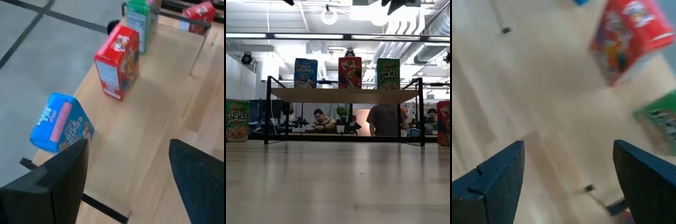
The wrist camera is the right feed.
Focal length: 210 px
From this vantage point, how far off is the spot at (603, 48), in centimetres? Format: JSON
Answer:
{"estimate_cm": 29.2}
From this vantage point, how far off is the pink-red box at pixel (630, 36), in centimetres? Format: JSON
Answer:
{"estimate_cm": 22.8}
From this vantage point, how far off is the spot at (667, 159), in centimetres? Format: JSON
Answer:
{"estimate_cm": 29.9}
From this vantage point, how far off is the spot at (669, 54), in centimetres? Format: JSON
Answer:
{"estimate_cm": 145.3}
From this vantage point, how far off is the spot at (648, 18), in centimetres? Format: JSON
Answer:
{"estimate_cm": 21.7}
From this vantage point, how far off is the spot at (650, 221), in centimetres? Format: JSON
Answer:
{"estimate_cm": 7.6}
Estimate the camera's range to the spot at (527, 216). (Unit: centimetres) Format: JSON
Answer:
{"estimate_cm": 42.1}
